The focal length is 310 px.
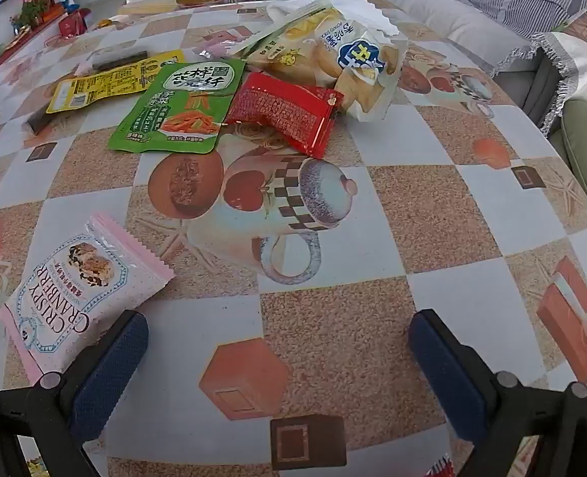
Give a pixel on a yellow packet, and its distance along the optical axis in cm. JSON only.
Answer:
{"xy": [108, 82], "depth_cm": 20.4}

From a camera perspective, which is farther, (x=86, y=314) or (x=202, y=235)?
(x=202, y=235)

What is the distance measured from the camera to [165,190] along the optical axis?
0.15 meters

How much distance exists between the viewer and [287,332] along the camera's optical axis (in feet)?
0.37

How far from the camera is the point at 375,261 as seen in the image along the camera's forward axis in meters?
0.13

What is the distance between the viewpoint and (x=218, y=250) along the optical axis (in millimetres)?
130

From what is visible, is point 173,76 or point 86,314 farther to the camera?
point 173,76

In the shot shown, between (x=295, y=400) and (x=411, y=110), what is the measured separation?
19.6cm

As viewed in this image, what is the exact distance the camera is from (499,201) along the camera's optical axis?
153mm

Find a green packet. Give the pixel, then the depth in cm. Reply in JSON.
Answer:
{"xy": [179, 108], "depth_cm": 18.0}

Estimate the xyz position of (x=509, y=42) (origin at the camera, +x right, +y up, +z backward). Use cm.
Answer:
(64.9, 56.4, -60.8)

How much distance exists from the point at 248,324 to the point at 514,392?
0.09 m

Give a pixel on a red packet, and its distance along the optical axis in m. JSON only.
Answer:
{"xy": [285, 114], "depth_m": 0.159}

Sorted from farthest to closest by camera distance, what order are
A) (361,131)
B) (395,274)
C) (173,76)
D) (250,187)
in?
(173,76)
(361,131)
(250,187)
(395,274)

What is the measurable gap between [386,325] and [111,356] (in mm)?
98

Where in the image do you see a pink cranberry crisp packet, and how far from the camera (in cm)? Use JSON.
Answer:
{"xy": [78, 290], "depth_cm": 9.7}

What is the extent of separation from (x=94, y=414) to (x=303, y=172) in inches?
5.49

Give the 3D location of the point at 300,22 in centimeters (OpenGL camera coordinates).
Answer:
(0.7, 14.8, -17.6)

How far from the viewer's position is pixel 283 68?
16.9cm

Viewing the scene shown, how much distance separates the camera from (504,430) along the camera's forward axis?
0.155ft

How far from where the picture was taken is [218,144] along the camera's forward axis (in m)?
0.17
